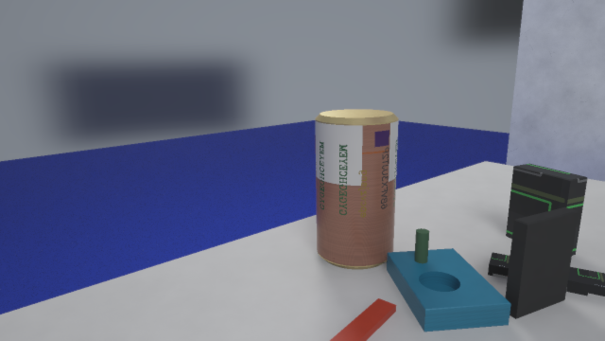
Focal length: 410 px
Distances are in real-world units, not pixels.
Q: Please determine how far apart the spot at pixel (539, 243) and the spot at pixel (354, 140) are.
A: ~0.14 m.
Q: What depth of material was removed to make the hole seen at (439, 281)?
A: ~0.01 m.
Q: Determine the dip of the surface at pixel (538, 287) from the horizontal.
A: ~90°.
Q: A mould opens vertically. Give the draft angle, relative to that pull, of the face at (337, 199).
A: ~0°.
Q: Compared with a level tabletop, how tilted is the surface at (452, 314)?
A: ~90°.
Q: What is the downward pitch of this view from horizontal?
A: ~14°.
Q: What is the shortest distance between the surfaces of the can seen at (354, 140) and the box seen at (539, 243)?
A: ~0.09 m.
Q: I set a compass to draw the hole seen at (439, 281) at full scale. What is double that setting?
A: ~0.03 m.
